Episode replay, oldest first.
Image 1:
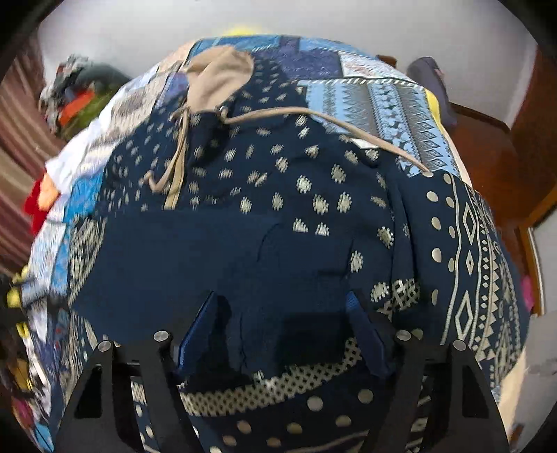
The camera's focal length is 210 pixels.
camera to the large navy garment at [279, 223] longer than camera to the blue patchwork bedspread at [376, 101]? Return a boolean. false
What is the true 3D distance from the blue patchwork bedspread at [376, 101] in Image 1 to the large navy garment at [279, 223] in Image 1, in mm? 211 mm
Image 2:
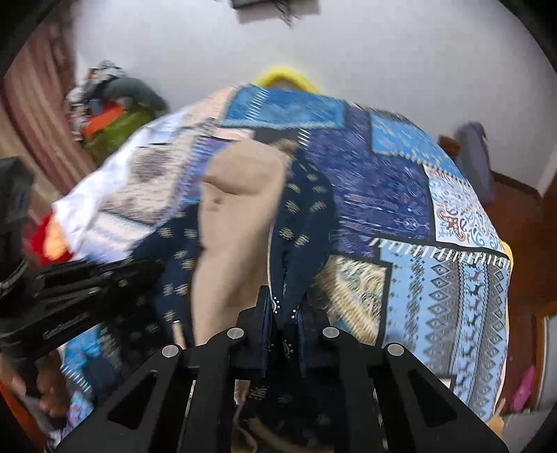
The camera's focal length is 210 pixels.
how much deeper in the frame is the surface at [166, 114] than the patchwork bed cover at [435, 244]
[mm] 1067 mm
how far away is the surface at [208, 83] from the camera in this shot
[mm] 1038 mm
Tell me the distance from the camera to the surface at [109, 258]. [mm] 295 mm
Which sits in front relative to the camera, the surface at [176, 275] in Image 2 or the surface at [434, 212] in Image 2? the surface at [176, 275] in Image 2
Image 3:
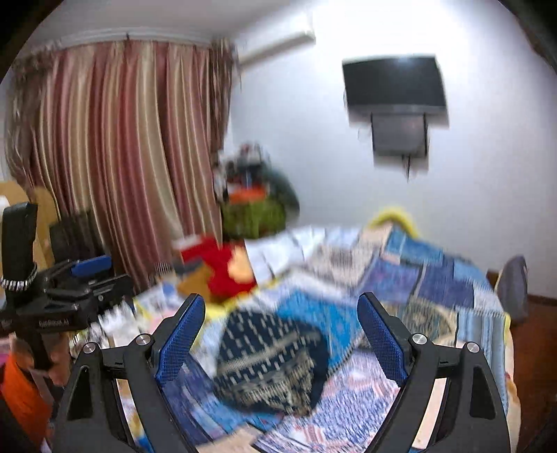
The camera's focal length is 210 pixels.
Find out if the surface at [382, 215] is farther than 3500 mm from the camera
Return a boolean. false
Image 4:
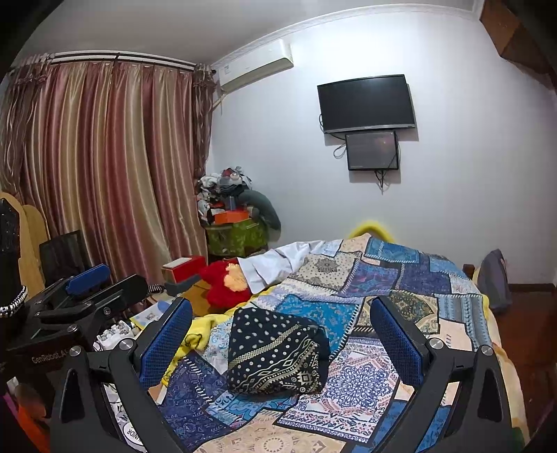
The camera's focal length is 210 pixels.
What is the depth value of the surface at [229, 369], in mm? 405 mm
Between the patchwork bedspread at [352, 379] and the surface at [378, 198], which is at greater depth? the surface at [378, 198]
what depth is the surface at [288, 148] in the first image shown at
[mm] 159 mm
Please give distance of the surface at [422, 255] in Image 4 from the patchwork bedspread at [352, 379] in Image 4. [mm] 696 mm
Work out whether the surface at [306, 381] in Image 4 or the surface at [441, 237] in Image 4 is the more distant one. the surface at [441, 237] in Image 4
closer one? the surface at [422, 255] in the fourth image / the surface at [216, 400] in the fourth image the surface at [216, 400] in the fourth image
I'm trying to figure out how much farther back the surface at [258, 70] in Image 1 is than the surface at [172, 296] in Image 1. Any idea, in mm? 122 mm
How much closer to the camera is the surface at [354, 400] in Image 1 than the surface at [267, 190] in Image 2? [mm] 74 mm
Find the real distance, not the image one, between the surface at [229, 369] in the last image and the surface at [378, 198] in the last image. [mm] 1578 mm
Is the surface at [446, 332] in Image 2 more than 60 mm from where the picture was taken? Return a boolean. true
